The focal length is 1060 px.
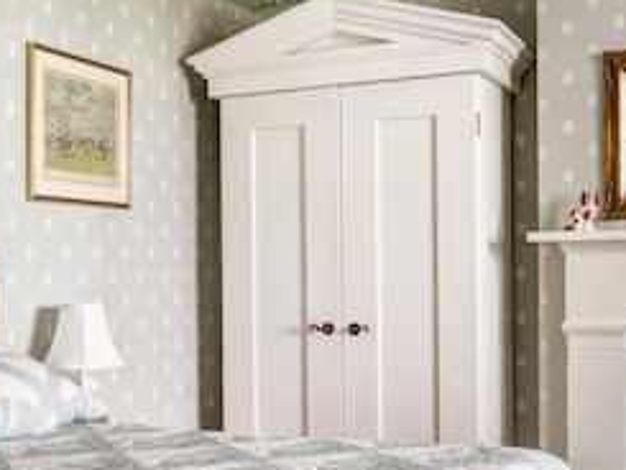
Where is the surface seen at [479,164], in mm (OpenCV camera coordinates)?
(656, -276, 4438)

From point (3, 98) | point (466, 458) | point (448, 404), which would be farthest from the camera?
point (448, 404)

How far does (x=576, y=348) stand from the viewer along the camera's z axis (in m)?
4.45

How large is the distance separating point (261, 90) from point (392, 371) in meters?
1.36

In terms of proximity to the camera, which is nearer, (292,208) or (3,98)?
(3,98)

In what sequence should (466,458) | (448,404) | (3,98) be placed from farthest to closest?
(448,404)
(3,98)
(466,458)

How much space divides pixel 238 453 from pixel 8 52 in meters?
1.83

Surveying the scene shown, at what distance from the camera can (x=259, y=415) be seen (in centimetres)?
475

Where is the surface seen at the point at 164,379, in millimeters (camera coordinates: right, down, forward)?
(-662, 645, 4663)

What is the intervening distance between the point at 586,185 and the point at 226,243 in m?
1.55

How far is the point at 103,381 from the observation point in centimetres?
425

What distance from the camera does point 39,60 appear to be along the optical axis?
3.91 metres

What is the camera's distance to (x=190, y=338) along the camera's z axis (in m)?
4.90

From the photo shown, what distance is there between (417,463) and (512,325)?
2377 millimetres

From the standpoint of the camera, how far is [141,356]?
450 cm

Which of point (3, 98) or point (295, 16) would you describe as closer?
point (3, 98)

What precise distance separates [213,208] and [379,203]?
3.14 feet

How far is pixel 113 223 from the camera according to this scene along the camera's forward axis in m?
4.35

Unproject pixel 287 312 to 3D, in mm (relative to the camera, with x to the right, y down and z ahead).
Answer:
(-119, 350, 4739)

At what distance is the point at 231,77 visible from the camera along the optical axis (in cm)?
483

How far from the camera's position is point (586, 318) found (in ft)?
14.5

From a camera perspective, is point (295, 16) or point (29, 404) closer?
point (29, 404)

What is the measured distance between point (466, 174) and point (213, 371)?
1558 mm
